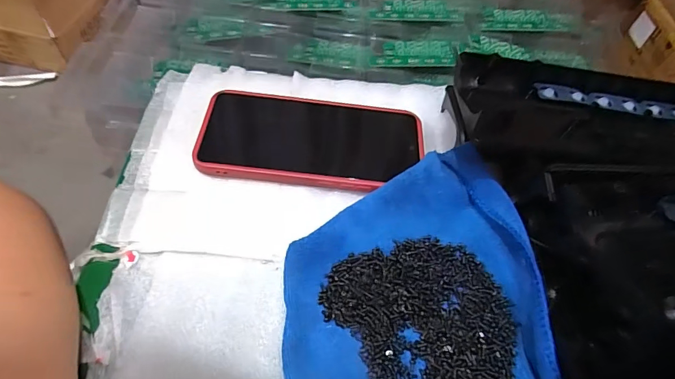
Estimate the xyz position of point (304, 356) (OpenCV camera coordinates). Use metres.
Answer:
(-0.018, 0.090, 0.225)

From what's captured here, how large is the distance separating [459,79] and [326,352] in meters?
0.186

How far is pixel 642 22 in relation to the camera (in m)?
1.335

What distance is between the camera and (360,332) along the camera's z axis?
23.9cm

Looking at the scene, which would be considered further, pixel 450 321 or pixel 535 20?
pixel 535 20

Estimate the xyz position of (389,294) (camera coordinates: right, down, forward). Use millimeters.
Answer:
(31, 62, 247)

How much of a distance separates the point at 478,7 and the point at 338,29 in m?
0.228

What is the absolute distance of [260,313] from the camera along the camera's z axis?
247mm

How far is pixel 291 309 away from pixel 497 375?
4.65 inches

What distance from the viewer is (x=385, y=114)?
334 millimetres

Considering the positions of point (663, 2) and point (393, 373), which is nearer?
point (393, 373)

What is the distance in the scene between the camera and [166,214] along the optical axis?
27.8cm

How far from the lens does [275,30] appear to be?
587 mm

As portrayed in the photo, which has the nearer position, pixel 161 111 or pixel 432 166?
pixel 432 166

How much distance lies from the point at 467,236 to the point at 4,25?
5.108 ft

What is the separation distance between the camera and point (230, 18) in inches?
22.98

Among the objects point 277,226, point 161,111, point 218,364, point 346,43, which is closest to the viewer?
point 218,364

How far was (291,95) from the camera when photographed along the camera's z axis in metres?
0.340

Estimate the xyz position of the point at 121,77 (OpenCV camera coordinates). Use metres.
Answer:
(-0.266, -0.138, 0.514)

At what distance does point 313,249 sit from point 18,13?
144.8 cm

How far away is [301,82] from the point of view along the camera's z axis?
353 mm

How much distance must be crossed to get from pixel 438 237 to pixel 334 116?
0.125 meters

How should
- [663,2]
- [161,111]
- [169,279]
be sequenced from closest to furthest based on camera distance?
[169,279] < [161,111] < [663,2]
